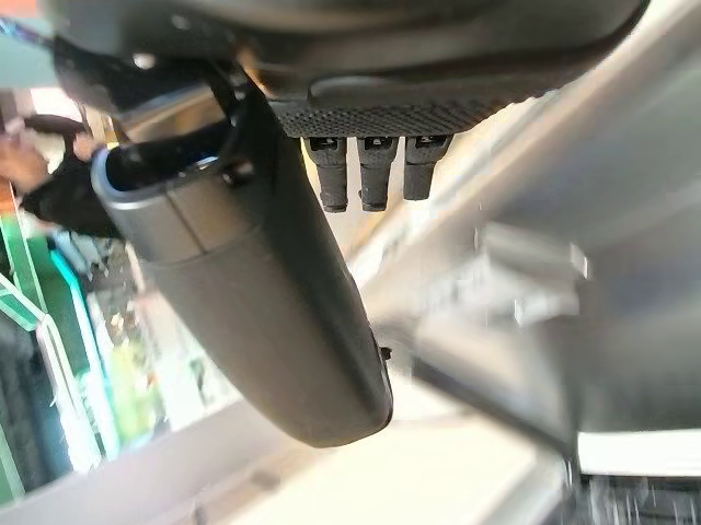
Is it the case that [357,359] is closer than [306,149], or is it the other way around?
[357,359]

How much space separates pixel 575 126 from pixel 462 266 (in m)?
0.15

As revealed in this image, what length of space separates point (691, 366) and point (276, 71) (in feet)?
1.28

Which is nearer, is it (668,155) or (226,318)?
(226,318)

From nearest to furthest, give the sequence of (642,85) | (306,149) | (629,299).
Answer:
(306,149) < (642,85) < (629,299)

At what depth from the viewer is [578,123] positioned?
21.5 centimetres

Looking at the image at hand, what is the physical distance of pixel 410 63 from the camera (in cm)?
4.7

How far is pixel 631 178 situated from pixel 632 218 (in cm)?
3.0

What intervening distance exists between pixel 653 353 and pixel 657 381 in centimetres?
3.6

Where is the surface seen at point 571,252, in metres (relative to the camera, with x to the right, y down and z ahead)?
(0.181, -0.016, 0.270)

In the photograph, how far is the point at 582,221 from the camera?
9.88 inches

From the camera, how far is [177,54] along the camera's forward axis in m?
0.04

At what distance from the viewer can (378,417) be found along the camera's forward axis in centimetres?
10.3

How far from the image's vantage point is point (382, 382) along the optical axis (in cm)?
10.3

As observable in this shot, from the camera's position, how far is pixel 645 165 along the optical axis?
0.21m

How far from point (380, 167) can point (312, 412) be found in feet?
0.33

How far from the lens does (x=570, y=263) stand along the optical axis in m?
0.28

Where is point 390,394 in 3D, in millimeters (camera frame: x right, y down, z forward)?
(14, 42, 113)

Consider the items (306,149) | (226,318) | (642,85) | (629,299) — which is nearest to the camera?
(226,318)

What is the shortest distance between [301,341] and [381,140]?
0.09m

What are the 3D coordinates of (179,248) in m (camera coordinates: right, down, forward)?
(-0.028, -0.004, 0.053)

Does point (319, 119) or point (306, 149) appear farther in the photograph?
point (306, 149)

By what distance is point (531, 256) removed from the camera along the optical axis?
0.29 metres
